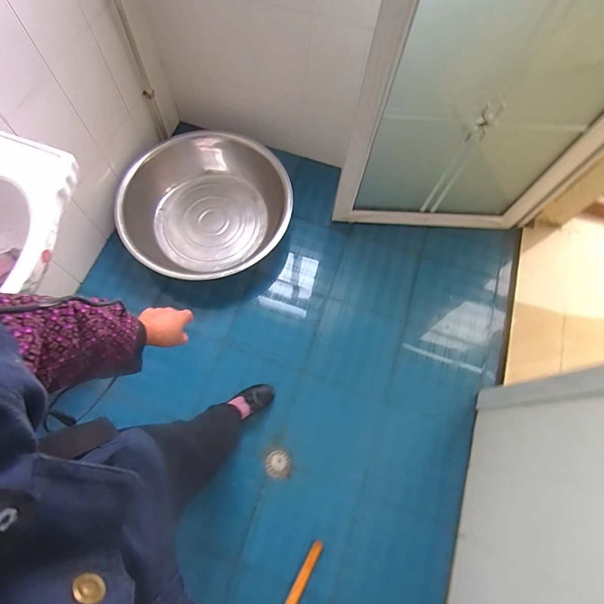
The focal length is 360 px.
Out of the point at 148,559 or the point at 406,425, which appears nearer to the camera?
the point at 148,559

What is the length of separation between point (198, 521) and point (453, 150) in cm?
135.8

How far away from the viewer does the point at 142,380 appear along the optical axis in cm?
119.9

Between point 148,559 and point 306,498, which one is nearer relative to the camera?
point 148,559

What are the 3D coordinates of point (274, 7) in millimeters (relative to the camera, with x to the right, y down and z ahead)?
(-83, -867, 1041)

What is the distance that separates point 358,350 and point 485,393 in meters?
0.432

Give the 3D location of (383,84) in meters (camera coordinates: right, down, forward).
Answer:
(0.201, -0.541, 0.895)

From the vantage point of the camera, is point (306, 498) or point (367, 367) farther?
point (367, 367)

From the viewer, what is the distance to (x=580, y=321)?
7.015ft

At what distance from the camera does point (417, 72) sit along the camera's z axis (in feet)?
2.797

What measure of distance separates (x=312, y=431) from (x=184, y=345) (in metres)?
0.531

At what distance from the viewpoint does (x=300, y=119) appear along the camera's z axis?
4.833ft

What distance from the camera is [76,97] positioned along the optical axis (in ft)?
3.601

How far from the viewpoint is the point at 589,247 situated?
6.445 ft

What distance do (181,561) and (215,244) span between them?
103.7 cm

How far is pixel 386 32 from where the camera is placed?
77.4 cm

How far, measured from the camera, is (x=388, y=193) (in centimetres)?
128.0

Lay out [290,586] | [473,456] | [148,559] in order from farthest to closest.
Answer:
1. [473,456]
2. [290,586]
3. [148,559]

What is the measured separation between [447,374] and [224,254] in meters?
0.914

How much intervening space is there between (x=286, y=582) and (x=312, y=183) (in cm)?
135.1

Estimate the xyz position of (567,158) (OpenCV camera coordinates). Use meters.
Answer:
(0.797, -0.433, 1.119)

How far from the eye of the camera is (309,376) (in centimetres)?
124.0

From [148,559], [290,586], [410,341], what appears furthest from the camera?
[410,341]
